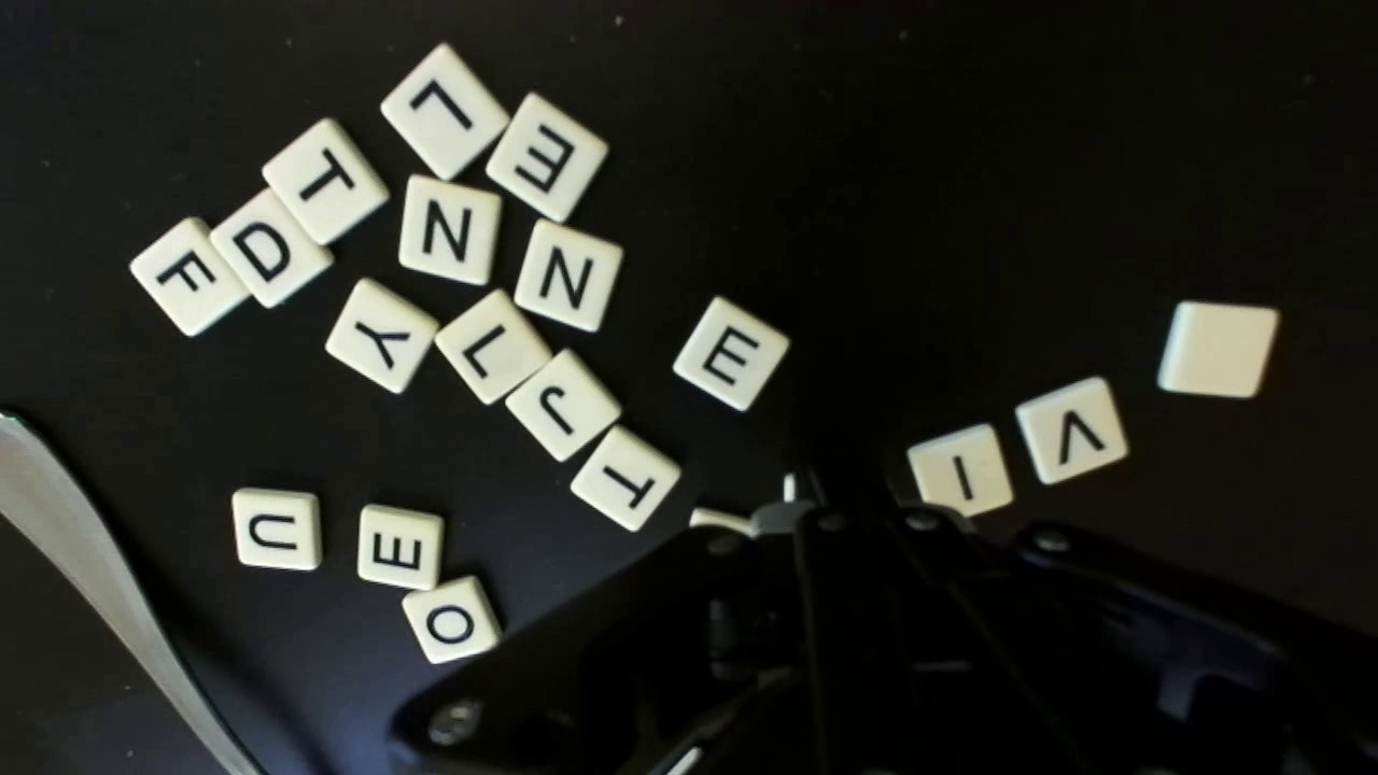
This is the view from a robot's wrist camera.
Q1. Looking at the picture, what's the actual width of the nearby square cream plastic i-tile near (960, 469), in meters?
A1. About 0.020 m, judging by the image.

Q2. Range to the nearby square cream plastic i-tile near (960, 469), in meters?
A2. It's roughly 0.174 m from the lens.

